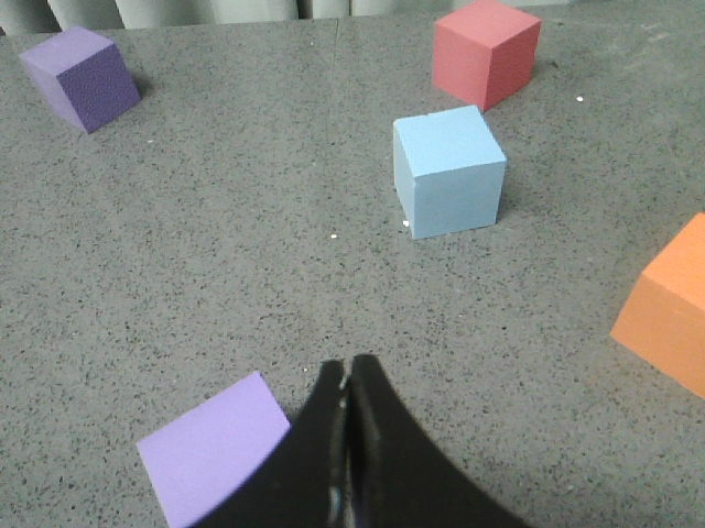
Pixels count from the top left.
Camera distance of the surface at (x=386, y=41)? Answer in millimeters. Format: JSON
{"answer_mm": 550}
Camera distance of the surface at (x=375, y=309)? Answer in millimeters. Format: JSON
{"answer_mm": 347}
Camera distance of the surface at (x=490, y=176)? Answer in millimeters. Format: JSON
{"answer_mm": 348}
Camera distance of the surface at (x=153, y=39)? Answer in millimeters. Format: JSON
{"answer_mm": 587}
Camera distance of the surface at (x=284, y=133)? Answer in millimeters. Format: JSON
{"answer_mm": 468}
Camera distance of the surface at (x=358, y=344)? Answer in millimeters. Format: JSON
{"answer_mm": 331}
